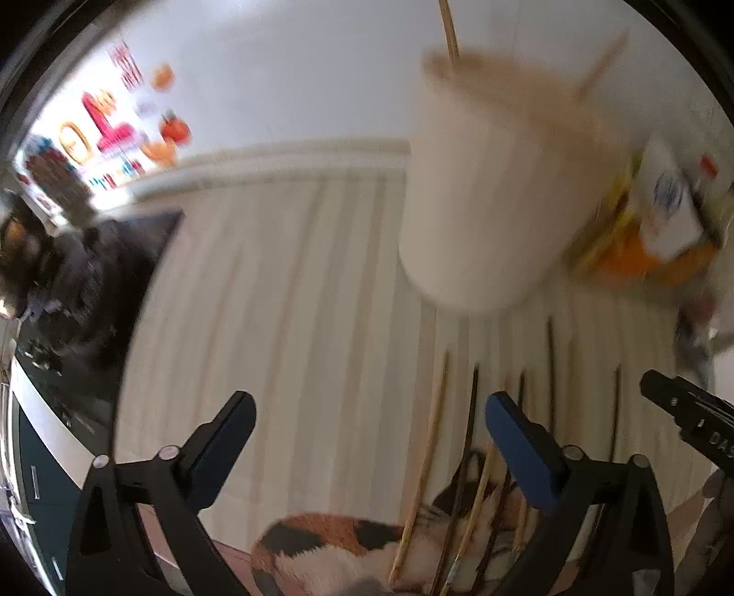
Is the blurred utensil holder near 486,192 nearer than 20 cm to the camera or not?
Yes
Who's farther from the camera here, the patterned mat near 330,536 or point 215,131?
point 215,131
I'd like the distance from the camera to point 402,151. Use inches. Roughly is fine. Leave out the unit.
12
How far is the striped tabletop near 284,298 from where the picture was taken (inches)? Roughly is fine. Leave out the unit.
11
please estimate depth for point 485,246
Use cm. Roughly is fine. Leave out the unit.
16
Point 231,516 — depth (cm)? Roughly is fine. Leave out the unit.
19
